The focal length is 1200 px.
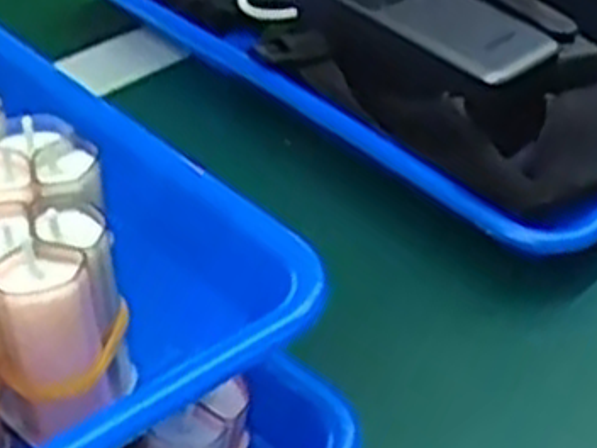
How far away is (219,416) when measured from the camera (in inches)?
13.93

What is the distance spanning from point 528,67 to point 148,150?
211mm

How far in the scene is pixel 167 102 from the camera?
2.079 ft

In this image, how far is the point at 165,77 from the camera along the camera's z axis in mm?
635

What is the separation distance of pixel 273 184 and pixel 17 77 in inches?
7.16

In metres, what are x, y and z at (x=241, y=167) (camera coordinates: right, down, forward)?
(-0.028, -0.028, 0.603)

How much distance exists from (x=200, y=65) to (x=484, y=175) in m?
0.180

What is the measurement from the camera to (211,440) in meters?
0.352

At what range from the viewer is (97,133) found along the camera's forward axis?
1.346 feet

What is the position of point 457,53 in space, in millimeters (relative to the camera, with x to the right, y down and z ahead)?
(72, -78, 543)

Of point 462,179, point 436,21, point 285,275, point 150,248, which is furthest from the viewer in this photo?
point 436,21

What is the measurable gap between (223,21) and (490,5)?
14.1 cm

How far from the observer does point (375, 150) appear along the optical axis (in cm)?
53.4

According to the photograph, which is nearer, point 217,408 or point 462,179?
point 217,408

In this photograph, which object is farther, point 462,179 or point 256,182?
point 256,182

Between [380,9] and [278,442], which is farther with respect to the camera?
[380,9]

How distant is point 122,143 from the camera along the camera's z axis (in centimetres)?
40.2

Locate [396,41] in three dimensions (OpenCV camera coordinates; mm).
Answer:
(46, -86, 559)

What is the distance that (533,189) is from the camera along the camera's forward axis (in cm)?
48.9

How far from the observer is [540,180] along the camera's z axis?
0.487 m

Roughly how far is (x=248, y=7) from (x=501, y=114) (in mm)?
190

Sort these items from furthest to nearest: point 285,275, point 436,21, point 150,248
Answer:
point 436,21, point 150,248, point 285,275

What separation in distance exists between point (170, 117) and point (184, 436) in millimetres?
307
